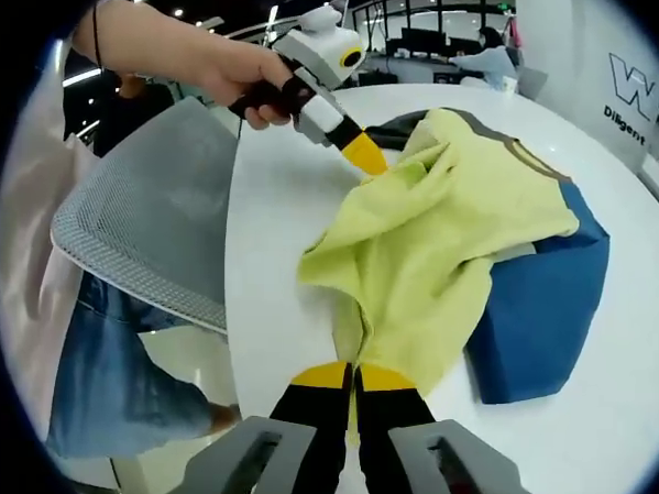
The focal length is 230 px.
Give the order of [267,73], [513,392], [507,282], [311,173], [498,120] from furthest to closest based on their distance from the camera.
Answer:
[498,120], [311,173], [267,73], [507,282], [513,392]

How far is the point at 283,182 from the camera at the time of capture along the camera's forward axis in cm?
27.1

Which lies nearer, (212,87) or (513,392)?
(513,392)

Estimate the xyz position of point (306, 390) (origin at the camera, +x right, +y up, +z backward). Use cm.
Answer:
(-1.0, -5.6, -7.9)

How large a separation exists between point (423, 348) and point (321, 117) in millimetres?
180

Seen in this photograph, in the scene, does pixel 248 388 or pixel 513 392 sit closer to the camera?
pixel 513 392

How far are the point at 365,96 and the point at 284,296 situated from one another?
56.8cm

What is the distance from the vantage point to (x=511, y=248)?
0.140m

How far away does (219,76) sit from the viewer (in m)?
0.168

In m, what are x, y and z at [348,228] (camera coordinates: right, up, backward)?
(0.012, 0.012, -0.144)

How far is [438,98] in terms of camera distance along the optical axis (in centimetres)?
47.1

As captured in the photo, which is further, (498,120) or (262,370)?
(498,120)

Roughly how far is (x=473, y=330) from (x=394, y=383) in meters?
0.064

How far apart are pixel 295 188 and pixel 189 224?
0.122 m

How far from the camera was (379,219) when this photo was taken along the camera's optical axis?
14.6cm

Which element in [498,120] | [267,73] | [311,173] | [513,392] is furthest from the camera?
[498,120]

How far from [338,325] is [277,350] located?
4.4cm

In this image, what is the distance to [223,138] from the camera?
15.63 inches

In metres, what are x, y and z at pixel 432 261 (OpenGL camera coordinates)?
(0.068, -0.009, -0.144)

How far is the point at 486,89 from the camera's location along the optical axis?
618mm

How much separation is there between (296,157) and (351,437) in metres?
0.317

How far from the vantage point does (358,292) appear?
142 millimetres

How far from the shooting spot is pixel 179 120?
0.930 ft
